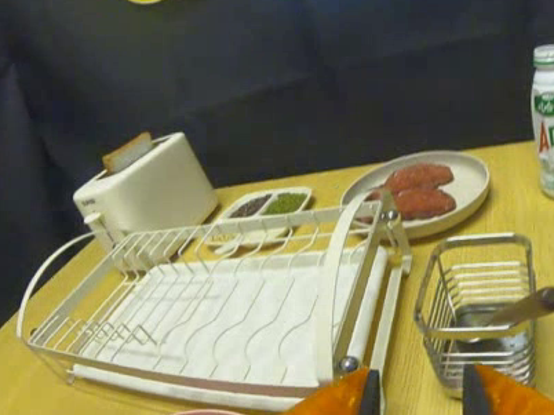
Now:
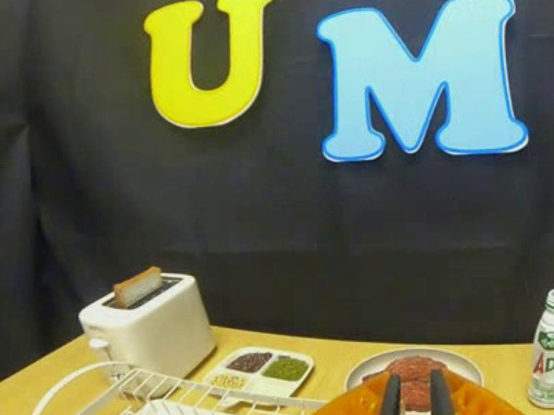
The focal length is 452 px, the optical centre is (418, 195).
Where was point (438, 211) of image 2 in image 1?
[414, 15]
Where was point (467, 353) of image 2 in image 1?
[471, 152]
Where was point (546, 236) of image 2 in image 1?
[534, 20]
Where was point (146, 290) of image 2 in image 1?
[136, 155]
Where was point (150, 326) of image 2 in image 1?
[140, 185]
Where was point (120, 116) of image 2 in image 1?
[91, 16]
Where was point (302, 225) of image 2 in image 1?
[282, 60]
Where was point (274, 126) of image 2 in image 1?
out of view
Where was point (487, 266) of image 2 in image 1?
[478, 65]
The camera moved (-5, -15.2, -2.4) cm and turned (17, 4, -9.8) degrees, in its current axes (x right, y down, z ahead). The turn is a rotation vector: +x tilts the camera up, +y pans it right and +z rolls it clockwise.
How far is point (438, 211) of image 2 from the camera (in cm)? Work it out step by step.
Same point in image 1: (414, 15)
Lens distortion: too large to triangulate
Depth ≈ 75.6 cm
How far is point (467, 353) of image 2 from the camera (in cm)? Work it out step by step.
Same point in image 1: (471, 152)
Lens distortion: too large to triangulate
Depth ≈ 73.7 cm
